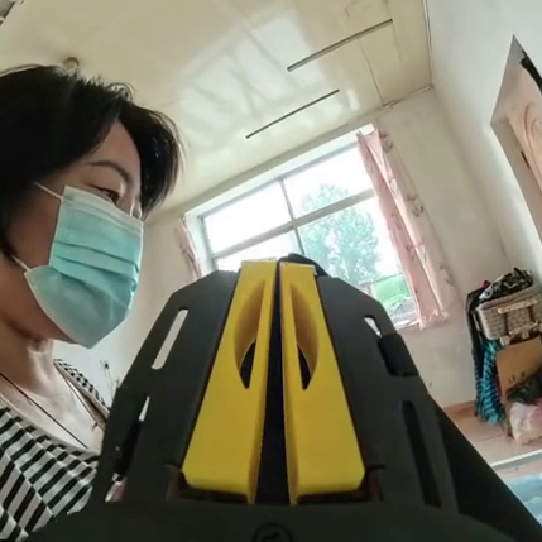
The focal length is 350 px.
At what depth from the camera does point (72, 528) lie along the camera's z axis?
4.3cm

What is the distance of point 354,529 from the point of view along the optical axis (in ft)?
0.150

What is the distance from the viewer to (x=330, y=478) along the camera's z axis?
6.0cm

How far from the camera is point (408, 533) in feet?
0.145

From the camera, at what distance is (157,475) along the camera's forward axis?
59mm

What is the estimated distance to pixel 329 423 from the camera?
0.223ft

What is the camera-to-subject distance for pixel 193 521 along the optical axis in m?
0.047

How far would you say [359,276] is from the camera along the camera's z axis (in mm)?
3404

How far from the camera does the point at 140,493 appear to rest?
0.055 metres
